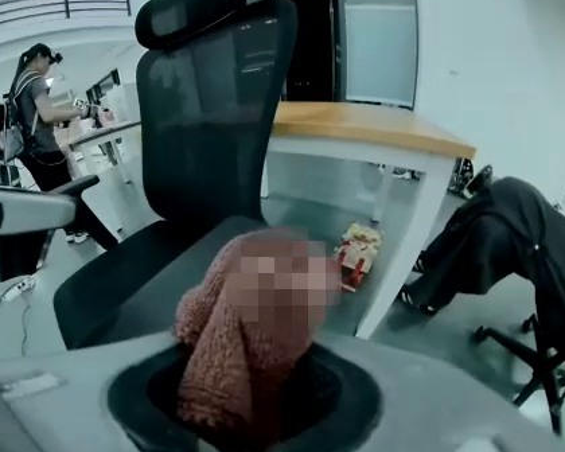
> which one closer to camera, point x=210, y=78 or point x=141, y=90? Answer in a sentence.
Of point x=210, y=78 and point x=141, y=90, the camera is closer to point x=210, y=78.
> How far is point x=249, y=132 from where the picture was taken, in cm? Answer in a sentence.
Looking through the camera, point x=249, y=132 is about 36.9 centimetres away.
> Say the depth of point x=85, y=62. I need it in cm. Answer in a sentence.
The depth of point x=85, y=62 is 239.5 centimetres.
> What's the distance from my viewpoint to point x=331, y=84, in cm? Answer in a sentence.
Point x=331, y=84 lies at roughly 246.0 centimetres from the camera.
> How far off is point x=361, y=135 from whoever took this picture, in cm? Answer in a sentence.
The photo places point x=361, y=135 at a depth of 35.2 centimetres.
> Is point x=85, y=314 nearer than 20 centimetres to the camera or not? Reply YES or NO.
NO.
